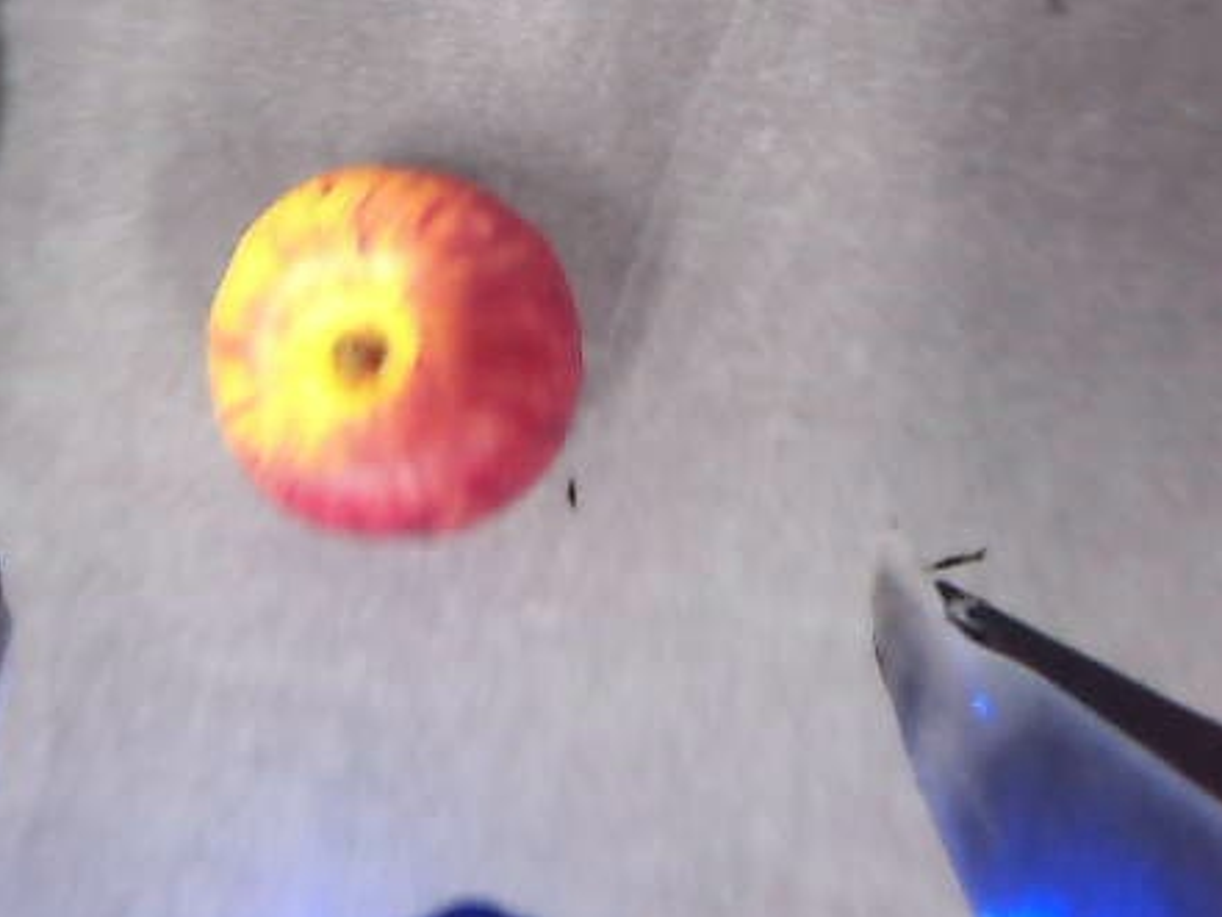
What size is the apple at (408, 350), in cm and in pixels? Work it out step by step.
True span ~ 6.9 cm
Opposite edges: (209, 350), (580, 350)
Apparent span = 580 - 209 = 371 px
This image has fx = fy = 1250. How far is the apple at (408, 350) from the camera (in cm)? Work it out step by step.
Distance = focal length * true span / apparent span = 1250 * 6.9 / 371 = 23.2 cm
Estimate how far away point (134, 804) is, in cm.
27.7
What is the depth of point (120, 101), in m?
0.299
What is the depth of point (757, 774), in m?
0.263
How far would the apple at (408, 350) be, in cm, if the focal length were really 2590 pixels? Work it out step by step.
Distance = focal length * true span / apparent span = 2590 * 6.9 / 371 = 48.2 cm
